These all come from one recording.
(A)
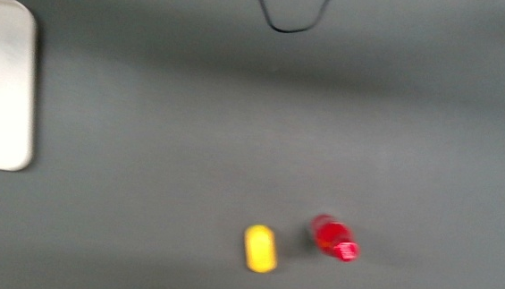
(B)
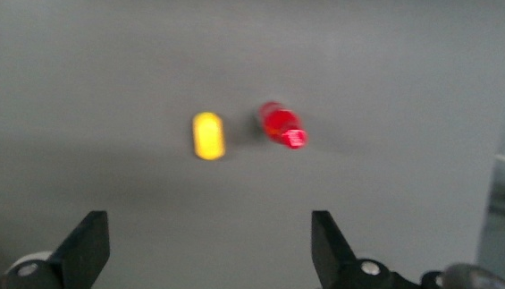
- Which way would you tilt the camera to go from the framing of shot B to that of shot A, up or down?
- up
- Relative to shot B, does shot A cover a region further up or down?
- up
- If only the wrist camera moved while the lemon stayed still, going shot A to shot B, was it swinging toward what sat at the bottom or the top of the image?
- the bottom
